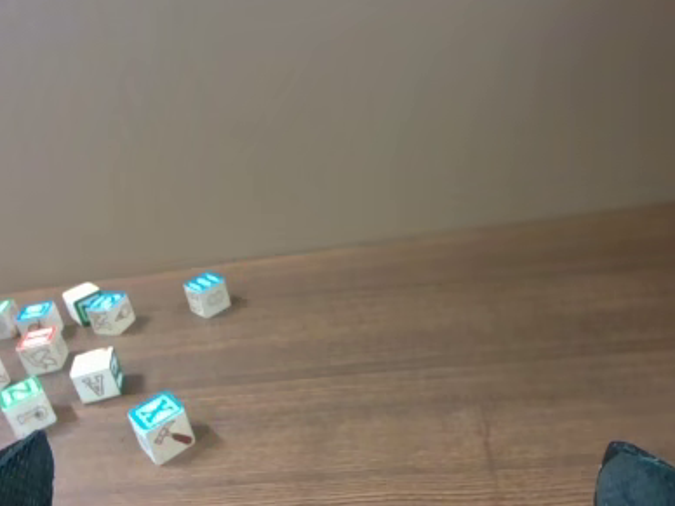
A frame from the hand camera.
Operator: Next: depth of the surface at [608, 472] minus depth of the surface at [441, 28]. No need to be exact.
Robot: -45 cm
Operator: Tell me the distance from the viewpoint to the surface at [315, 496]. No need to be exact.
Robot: 32 cm
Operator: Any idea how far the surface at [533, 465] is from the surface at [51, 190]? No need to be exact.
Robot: 55 cm
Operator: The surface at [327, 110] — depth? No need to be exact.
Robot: 58 cm
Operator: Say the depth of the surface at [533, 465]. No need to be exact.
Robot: 32 cm
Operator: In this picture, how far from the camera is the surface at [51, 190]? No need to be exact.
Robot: 62 cm
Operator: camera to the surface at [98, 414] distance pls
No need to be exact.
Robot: 42 cm
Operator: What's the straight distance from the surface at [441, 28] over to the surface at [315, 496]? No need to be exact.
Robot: 43 cm
